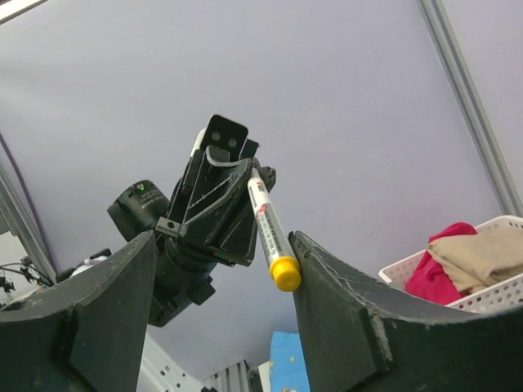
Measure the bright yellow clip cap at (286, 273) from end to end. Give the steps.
Physical span ≈ 1.2 cm
Edge pixels: (279, 258), (294, 289)
Span in the image = √((294 - 279)² + (289 - 258)²) = 34 px
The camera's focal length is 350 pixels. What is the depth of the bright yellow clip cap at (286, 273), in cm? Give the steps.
Distance from the camera = focal length · physical span / span in the image = 350 · 1.2 / 34 = 12.4 cm
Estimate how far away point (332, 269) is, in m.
0.100
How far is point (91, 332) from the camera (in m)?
0.076
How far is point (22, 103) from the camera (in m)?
0.768
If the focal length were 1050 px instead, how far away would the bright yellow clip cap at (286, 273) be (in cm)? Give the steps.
Distance from the camera = focal length · physical span / span in the image = 1050 · 1.2 / 34 = 37.1 cm
